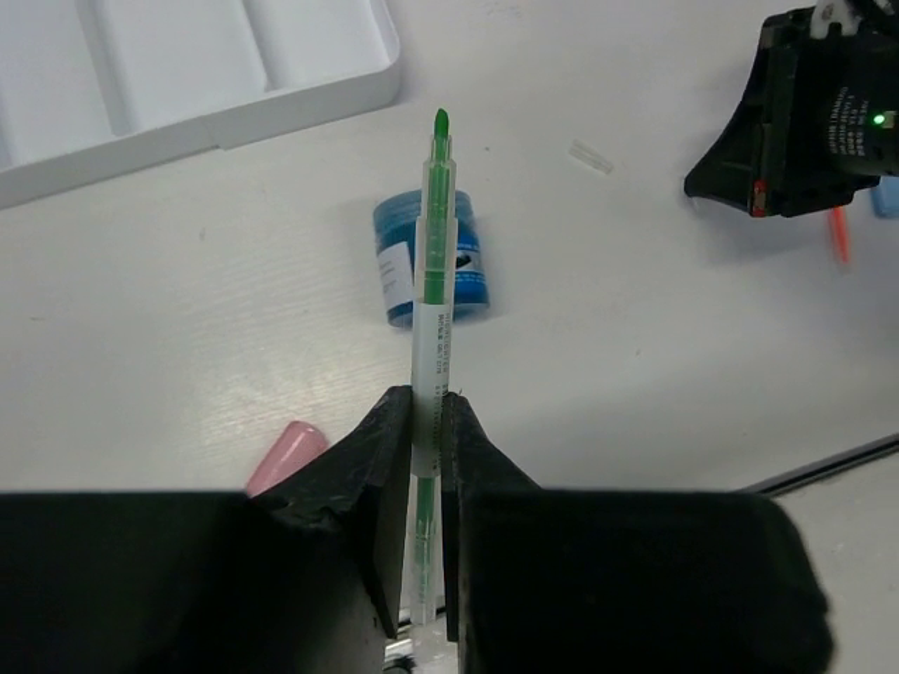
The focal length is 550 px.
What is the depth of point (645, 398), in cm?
37.6
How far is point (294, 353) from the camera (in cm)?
36.3
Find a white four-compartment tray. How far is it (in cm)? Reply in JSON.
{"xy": [211, 84], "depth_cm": 37.9}
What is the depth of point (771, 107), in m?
0.274
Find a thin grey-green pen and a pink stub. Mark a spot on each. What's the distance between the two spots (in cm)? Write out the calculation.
Thin grey-green pen: at (438, 239), depth ≈ 13.4 cm
Pink stub: at (288, 457), depth ≈ 34.3 cm
Offset in the image plane ≈ 13.7 cm
Depth offset = 34.3 - 13.4 = 20.9 cm
Distance = √(offset in the image plane² + depth offset²) = √(13.7² + 20.9²) = 25.0 cm
